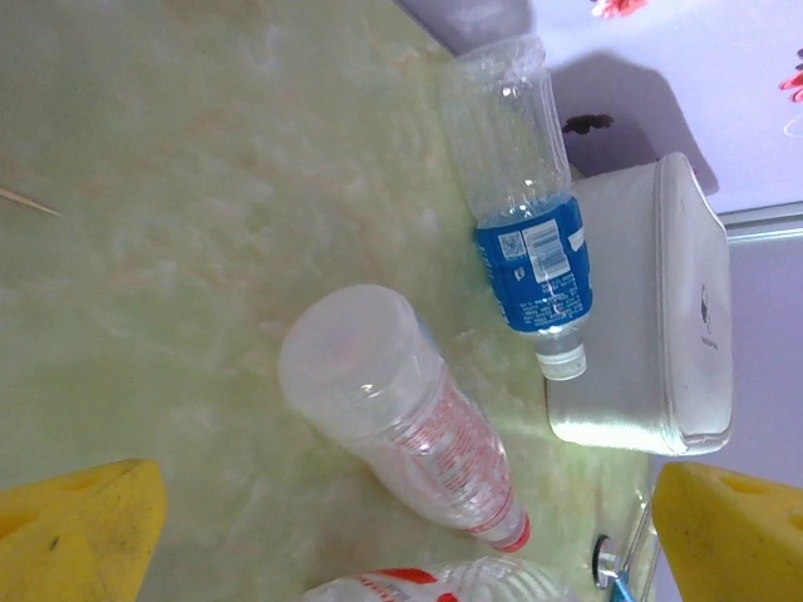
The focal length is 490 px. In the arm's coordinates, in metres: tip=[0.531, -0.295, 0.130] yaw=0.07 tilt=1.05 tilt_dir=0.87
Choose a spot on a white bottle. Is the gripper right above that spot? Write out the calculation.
White bottle: pixel (364, 373)
Where the gripper would land: (157, 420)
Offset right in the image: about 0.038 m
Offset up in the image: about 0.017 m
Image right, in the arm's axes = (cos(yaw), sin(yaw)) = (cos(0.07), sin(0.07)) = (0.998, 0.070)
Image up, in the arm's axes = (-sin(yaw), cos(yaw)) = (-0.070, 0.998)
Move = offset right * image right + offset up * image up = 0.038 * (0.998, 0.070) + 0.017 * (-0.070, 0.998) = (0.037, 0.020) m
New position = tip + move = (0.531, -0.295) + (0.037, 0.020) = (0.568, -0.275) m
Distance to move = sqrt(0.037^2 + 0.020^2) = 0.042 m
Lined up (within 0.02 m)? 0.042 >= 0.02, so no
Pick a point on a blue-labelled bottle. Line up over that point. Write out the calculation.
Blue-labelled bottle: pixel (497, 100)
Where the gripper would land: (157, 420)
Offset right in the image: about 0.146 m
Offset up in the image: about 0.167 m
Image right, in the arm's axes = (cos(yaw), sin(yaw)) = (cos(0.07), sin(0.07)) = (0.998, 0.070)
Image up, in the arm's axes = (-sin(yaw), cos(yaw)) = (-0.070, 0.998)
Move = offset right * image right + offset up * image up = 0.146 * (0.998, 0.070) + 0.167 * (-0.070, 0.998) = (0.134, 0.177) m
New position = tip + move = (0.531, -0.295) + (0.134, 0.177) = (0.665, -0.118) m
Distance to move = sqrt(0.134^2 + 0.177^2) = 0.222 m
Already lined up (within 0.02 m)? 0.222 >= 0.02, so no
